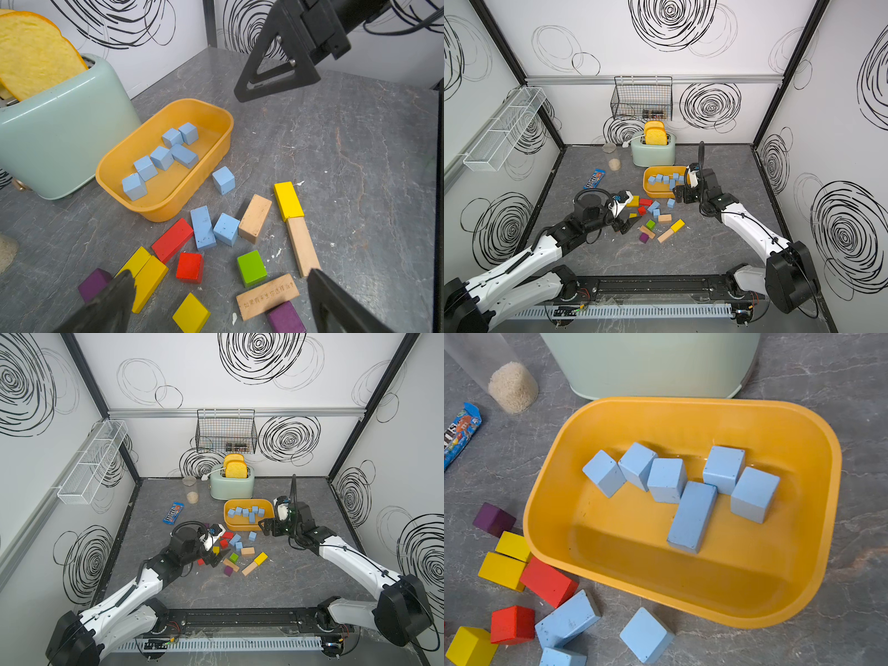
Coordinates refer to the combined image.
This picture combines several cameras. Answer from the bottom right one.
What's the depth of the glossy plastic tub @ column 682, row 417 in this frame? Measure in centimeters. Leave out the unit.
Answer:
27.8
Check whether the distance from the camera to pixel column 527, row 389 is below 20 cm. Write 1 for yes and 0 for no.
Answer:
0
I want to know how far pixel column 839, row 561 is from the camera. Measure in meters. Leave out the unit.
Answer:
0.242
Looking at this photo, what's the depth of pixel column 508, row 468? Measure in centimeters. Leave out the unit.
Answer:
38.5
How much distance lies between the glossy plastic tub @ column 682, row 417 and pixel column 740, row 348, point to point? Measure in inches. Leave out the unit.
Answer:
3.1
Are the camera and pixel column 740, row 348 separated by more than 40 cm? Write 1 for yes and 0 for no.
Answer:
0
